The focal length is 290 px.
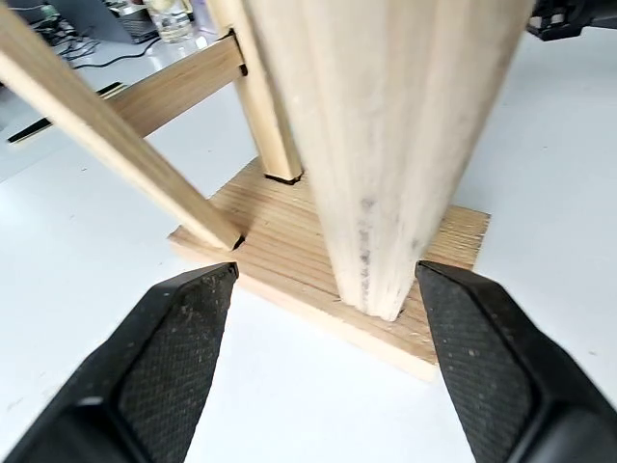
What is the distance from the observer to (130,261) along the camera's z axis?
0.893ft

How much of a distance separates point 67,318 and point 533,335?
312 mm

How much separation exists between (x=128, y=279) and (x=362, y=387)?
218 mm

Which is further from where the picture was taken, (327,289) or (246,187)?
(246,187)

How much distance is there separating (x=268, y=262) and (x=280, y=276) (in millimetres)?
17

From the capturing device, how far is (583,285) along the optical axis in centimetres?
20.1

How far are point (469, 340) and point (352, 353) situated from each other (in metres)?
0.137

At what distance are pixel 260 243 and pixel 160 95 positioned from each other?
116mm

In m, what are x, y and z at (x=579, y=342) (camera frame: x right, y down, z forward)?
(0.160, 0.056, 0.179)

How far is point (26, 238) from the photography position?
0.312 meters

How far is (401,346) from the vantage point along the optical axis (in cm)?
16.9

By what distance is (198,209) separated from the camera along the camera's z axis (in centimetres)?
20.1

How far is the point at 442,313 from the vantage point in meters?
0.080

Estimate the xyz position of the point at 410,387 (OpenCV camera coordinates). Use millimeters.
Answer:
(55, 83, 178)

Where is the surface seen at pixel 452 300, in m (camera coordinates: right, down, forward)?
(0.034, 0.013, 0.075)

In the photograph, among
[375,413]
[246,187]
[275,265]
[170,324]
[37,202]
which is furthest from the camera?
[37,202]

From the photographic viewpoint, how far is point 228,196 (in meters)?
0.277

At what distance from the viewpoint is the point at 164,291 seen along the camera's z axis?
6.8 cm

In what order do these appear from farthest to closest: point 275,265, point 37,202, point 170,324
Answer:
point 37,202 > point 275,265 > point 170,324

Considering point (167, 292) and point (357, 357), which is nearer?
point (167, 292)

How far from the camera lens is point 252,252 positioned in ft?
0.760

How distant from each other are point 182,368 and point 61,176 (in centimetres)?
46.0

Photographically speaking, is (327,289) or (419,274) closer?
(419,274)
